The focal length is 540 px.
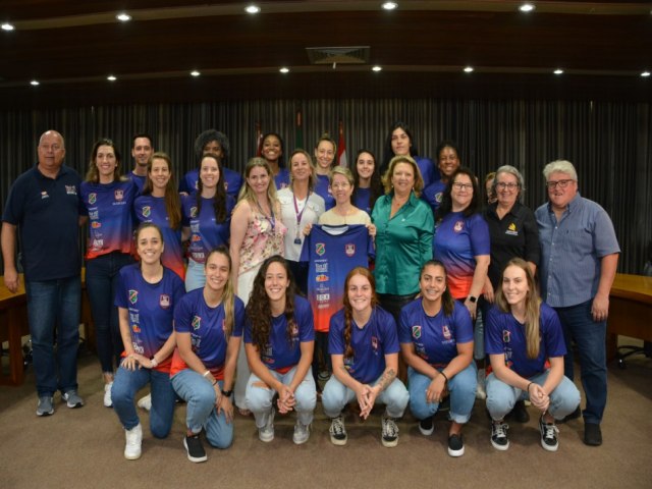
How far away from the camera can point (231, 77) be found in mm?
6348

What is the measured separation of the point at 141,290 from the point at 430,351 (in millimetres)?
1800

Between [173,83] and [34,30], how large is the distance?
210cm

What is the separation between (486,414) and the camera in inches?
144

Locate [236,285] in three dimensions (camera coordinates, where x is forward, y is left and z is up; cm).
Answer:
(365, 60, -28)

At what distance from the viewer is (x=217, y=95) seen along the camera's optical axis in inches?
291

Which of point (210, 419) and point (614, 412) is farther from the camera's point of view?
point (614, 412)

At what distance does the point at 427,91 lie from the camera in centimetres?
723

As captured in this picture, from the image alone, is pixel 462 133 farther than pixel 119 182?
Yes

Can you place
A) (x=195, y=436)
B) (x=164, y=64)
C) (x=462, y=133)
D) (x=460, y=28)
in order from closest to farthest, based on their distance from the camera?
(x=195, y=436) → (x=460, y=28) → (x=164, y=64) → (x=462, y=133)

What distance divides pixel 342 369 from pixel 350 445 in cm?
44

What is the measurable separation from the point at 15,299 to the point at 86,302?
91cm

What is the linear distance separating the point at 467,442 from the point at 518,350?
0.62 meters

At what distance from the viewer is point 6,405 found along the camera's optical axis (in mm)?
3887

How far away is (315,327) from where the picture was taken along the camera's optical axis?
3701mm

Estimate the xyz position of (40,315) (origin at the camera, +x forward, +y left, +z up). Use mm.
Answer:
(3668, 1934, -479)

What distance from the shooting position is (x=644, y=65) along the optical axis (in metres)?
5.81

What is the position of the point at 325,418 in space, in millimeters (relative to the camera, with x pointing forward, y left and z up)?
(3586, 3, -1149)

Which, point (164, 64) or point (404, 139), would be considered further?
point (164, 64)

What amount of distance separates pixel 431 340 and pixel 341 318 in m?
0.56

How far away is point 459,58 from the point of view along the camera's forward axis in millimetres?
5477

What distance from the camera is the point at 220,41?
484 centimetres

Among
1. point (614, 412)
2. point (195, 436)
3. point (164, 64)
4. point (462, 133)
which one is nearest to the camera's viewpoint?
point (195, 436)
